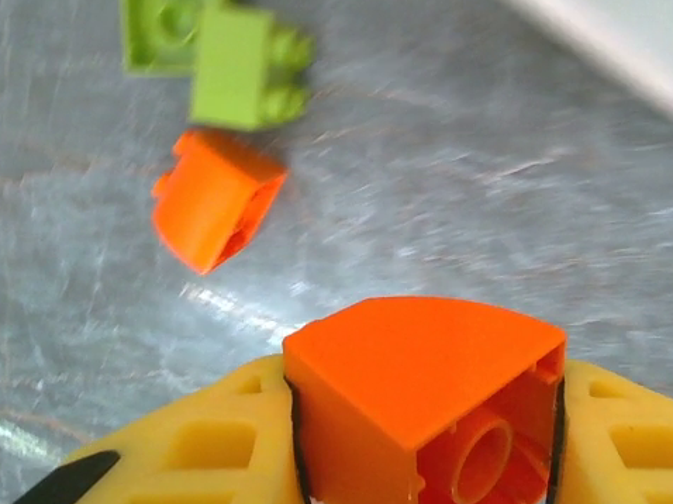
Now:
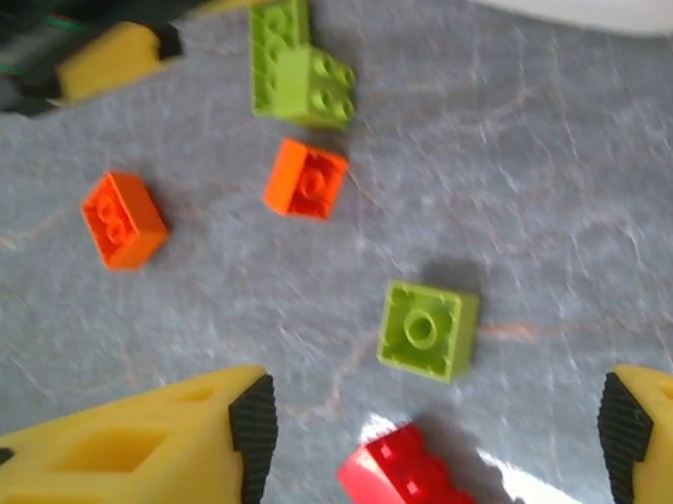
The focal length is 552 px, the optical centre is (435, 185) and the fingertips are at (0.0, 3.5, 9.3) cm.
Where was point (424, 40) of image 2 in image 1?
[430, 28]
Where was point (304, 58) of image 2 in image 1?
[257, 32]
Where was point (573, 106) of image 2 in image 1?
[612, 183]
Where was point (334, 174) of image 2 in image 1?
[270, 192]
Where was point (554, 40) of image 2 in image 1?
[609, 92]
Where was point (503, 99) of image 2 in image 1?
[527, 149]
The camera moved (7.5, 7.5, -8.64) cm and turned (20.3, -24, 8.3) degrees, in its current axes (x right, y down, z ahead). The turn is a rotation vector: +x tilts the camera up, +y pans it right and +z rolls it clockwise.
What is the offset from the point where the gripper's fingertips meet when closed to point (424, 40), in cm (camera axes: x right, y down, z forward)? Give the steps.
Same point in image 1: (430, 28)
Lens distortion: small
With the camera's turn undone = (430, 28) rotated by (-20.3, 24, -8.3) degrees = (662, 210)
Shift in x = 662 - 424 = 238 px
Pixels from centre = 662 - 435 = 227 px
Depth = (focal length × move right - pixels from centre × move ahead) / shift = (552 × 7.5 - 227 × (-8.64)) / 238 = (4140 - (-1961.28)) / 238 = 6101.28 / 238 = 25.6 cm
Right of the camera = (x - centre x) × depth / focal length = (424 - 435) × 25.6 / 552 = -0.5 cm
Down from the camera = (y - centre y) × depth / focal length = (40 - 185) × 25.6 / 552 = -6.7 cm
Offset = (right, down, depth) - fingertips = (-0.5, -6.7, 25.6) - (0.0, 3.5, 9.3) = (-0.5, -10.2, 16.3) cm
Would the fingertips close on that exact spot? no
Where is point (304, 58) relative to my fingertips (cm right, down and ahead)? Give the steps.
Same point in image 1: (257, 32)
Lens distortion: small
With the camera's turn undone = (257, 32) rotated by (-20.3, 24, -8.3) degrees = (493, 245)
Shift in x = 493 - 304 = 189 px
Pixels from centre = 493 - 435 = 58 px
Depth = (focal length × move right - pixels from centre × move ahead) / shift = (552 × 7.5 - 58 × (-8.64)) / 189 = (4140 - (-501.12)) / 189 = 4641.12 / 189 = 24.6 cm
Right of the camera = (x - centre x) × depth / focal length = (304 - 435) × 24.6 / 552 = -5.8 cm
Down from the camera = (y - centre y) × depth / focal length = (58 - 185) × 24.6 / 552 = -5.7 cm
Offset = (right, down, depth) - fingertips = (-5.8, -5.7, 24.6) - (0.0, 3.5, 9.3) = (-5.8, -9.2, 15.3) cm
Would the fingertips close on that exact spot? no
